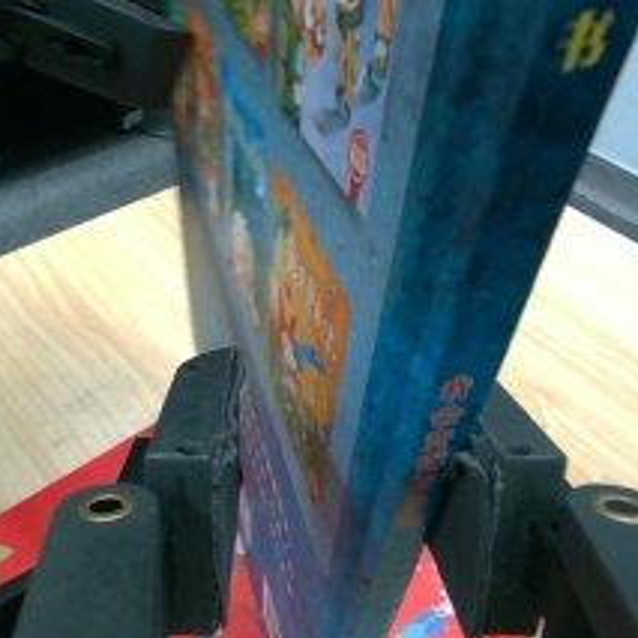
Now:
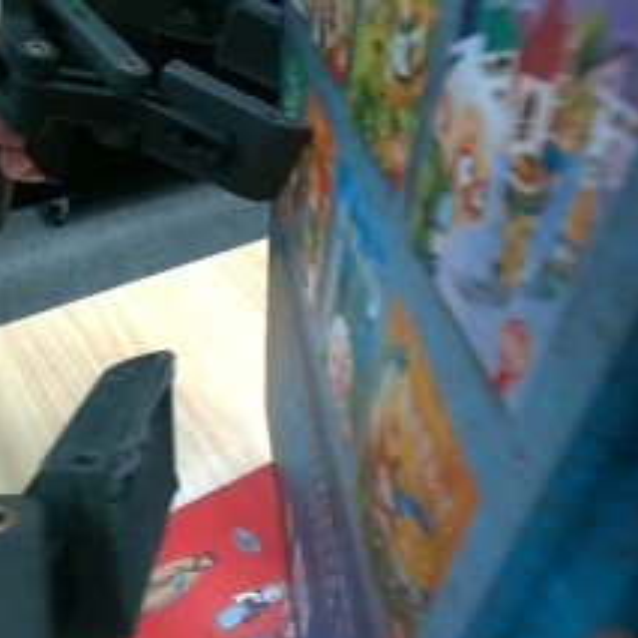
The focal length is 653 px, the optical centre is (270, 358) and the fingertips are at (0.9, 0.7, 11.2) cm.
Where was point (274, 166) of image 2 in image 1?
[158, 70]
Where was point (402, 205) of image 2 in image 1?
[270, 72]
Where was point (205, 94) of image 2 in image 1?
[83, 1]
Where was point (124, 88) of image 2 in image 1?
out of view
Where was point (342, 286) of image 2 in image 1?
[236, 179]
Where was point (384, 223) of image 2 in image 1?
[259, 98]
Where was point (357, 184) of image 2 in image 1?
[236, 72]
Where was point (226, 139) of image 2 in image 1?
[109, 46]
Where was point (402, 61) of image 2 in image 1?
out of view
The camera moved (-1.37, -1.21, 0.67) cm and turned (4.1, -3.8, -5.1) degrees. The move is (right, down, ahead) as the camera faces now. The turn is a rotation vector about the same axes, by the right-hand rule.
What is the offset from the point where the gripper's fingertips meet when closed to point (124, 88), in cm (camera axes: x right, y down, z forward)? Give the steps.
Same point in image 1: out of view, so can't triangulate
Depth ≈ 15.4 cm
Right of the camera = (x - centre x) · depth / focal length = (124 - 270) · 15.4 / 653 = -3.4 cm
Down from the camera = (y - centre y) · depth / focal length = (88 - 358) · 15.4 / 653 = -6.4 cm
From the fingertips = (right, down, depth) - fingertips = (-3.4, -6.4, 15.4) - (0.9, 0.7, 11.2) = (-4.3, -7.1, 4.2) cm
Is that point where the fingertips would close? no
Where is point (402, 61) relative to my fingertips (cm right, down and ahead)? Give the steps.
Same point in image 1: out of view, so can't triangulate
Depth ≈ 10.2 cm
Right of the camera = (x - centre x) · depth / focal length = (402 - 270) · 10.2 / 653 = 2.1 cm
Down from the camera = (y - centre y) · depth / focal length = (61 - 358) · 10.2 / 653 = -4.6 cm
From the fingertips = (right, down, depth) - fingertips = (2.1, -4.6, 10.2) - (0.9, 0.7, 11.2) = (1.2, -5.3, -1.0) cm
Is that point where the fingertips would close? no
